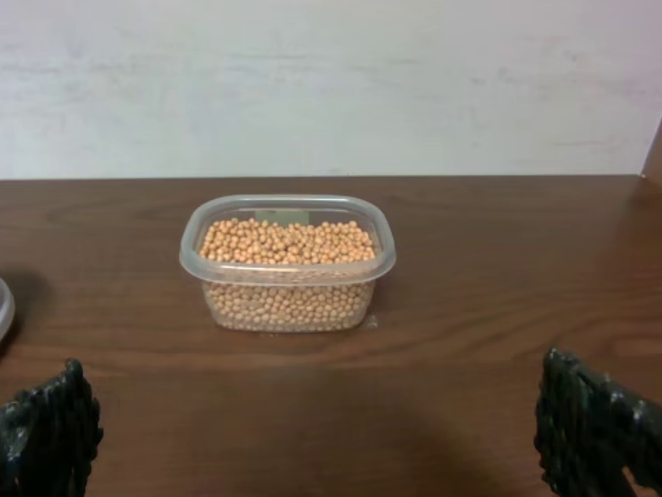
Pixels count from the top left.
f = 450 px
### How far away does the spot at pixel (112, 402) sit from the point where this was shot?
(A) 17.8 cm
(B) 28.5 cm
B

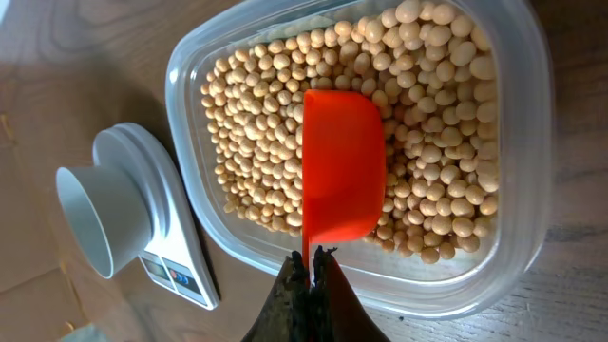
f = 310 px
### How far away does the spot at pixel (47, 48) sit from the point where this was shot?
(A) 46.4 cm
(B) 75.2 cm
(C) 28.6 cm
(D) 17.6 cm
A

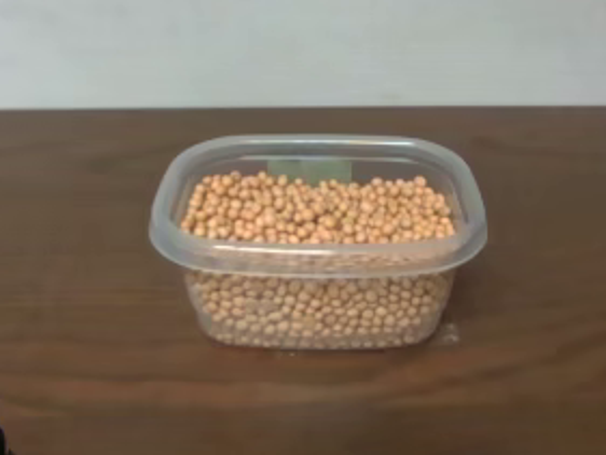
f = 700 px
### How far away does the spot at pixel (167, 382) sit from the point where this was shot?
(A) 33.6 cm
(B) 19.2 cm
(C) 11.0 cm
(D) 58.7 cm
A

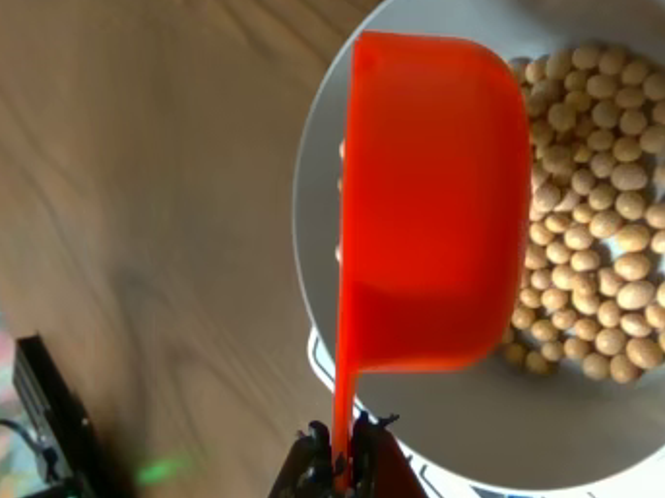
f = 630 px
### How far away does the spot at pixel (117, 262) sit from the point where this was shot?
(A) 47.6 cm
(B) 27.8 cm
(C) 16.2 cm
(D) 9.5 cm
A

